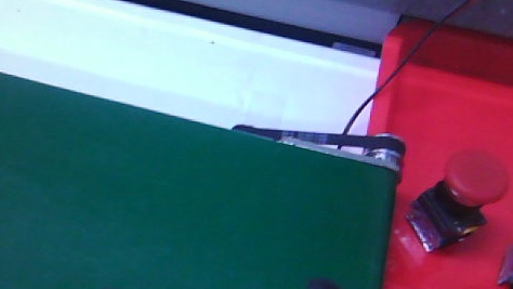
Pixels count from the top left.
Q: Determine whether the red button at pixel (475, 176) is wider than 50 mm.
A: no
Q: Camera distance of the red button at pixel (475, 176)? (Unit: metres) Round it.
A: The red button at pixel (475, 176) sits about 0.33 m away.
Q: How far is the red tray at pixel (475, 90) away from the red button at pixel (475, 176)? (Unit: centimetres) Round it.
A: Just about 17 cm.
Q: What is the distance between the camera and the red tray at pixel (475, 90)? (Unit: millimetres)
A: It's about 470 mm away.
